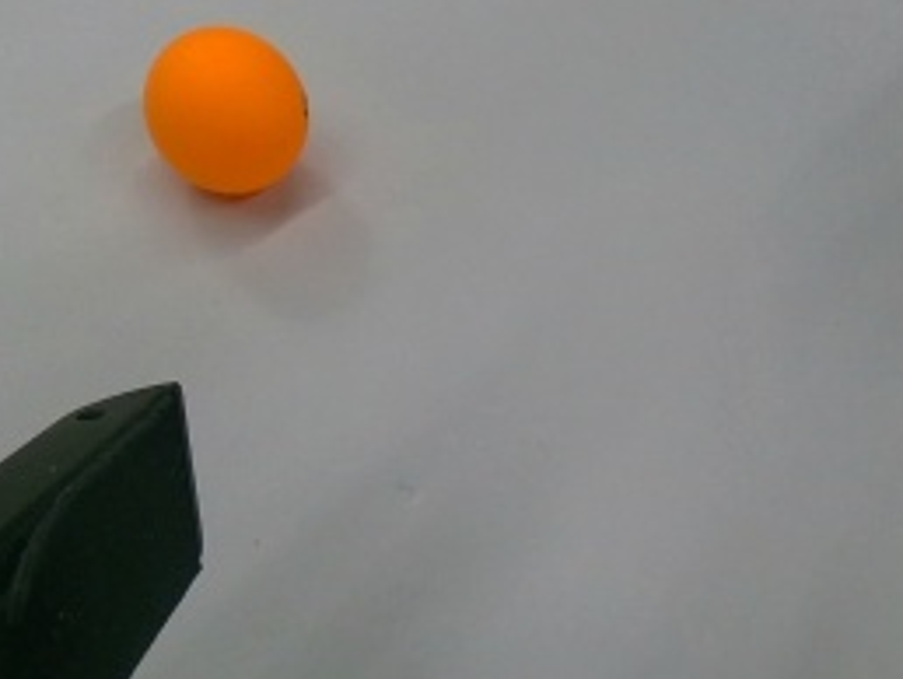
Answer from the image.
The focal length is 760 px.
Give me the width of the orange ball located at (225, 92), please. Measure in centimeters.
4.0 cm.

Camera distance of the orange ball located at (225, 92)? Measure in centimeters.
18.2 cm.

